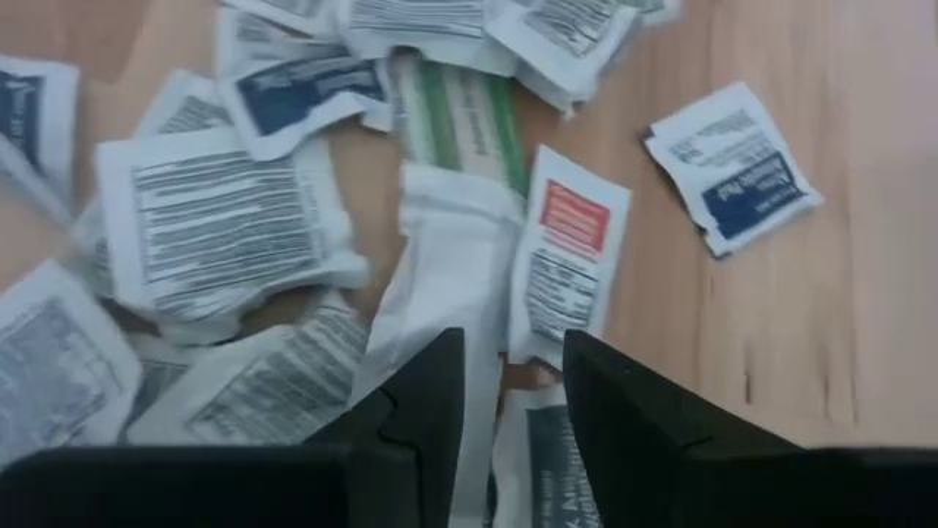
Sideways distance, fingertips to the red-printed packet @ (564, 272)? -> Right: 1.4 centimeters
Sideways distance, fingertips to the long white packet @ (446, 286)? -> Left: 1.6 centimeters
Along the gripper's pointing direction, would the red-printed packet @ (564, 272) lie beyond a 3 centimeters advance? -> Nope
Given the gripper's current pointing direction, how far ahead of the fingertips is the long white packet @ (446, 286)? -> 0.8 centimeters
